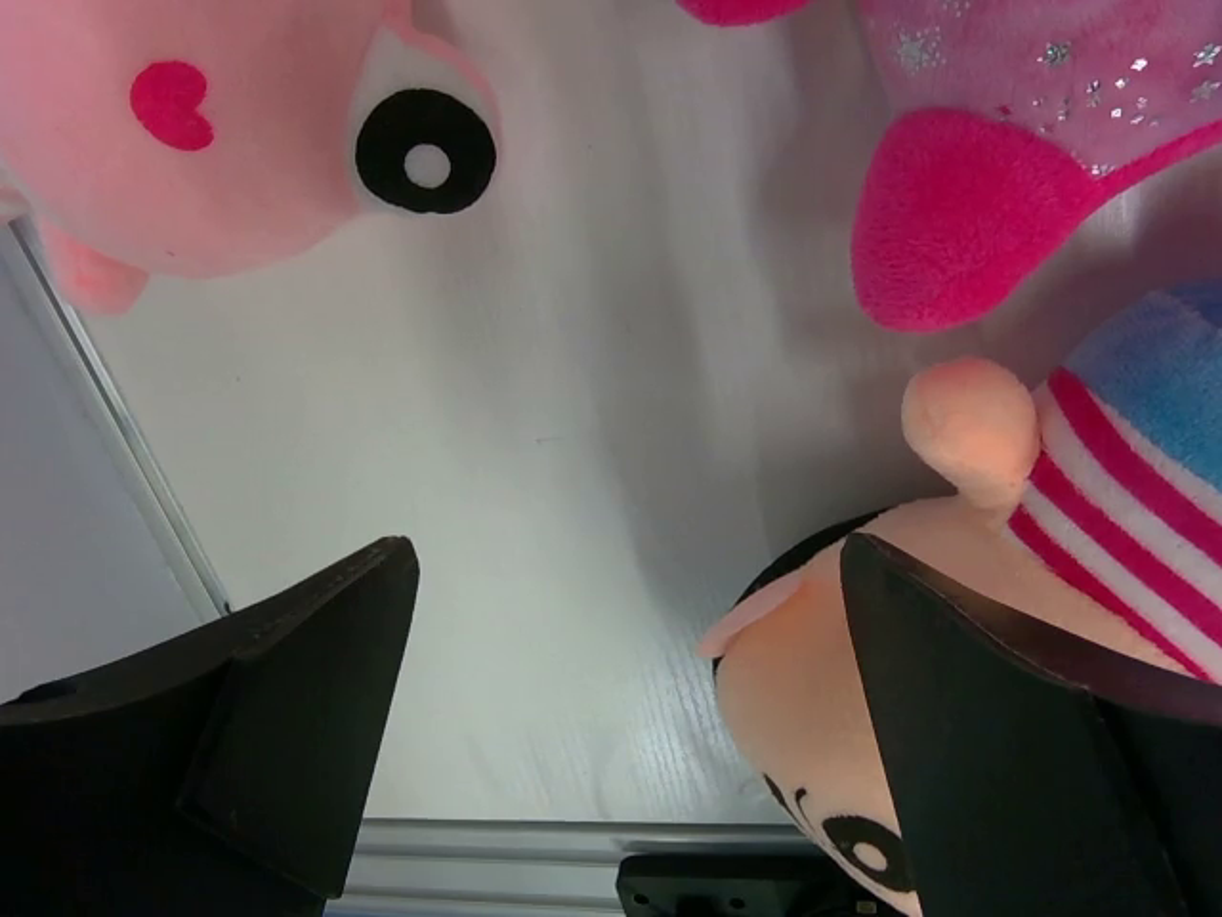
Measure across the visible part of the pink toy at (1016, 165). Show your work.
True span: about 5.2 cm
Opposite edges: (871, 165), (1169, 165)
Span in the image = 1169 - 871 = 298 px
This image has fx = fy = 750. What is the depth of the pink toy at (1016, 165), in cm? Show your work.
Depth = focal length * true span / span in the image = 750 * 5.2 / 298 = 13.1 cm
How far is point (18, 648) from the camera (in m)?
0.287
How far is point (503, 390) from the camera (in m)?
0.223
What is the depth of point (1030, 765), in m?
0.079
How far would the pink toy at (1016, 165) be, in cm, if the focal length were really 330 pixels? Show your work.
Depth = focal length * true span / span in the image = 330 * 5.2 / 298 = 5.8 cm
